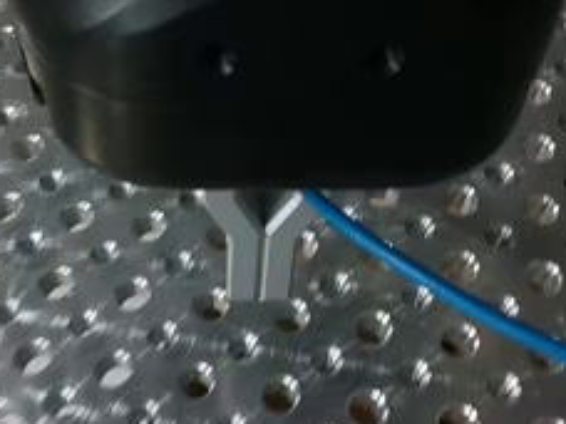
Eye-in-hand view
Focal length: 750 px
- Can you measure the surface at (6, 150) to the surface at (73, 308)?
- approximately 5.6 cm
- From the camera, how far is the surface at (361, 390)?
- approximately 17.7 cm
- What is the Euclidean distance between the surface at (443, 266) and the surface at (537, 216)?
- approximately 3.0 cm
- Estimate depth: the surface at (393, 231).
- approximately 20.1 cm
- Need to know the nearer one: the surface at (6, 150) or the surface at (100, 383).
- the surface at (100, 383)
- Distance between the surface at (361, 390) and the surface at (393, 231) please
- approximately 4.5 cm
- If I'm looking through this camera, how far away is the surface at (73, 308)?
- approximately 18.4 cm
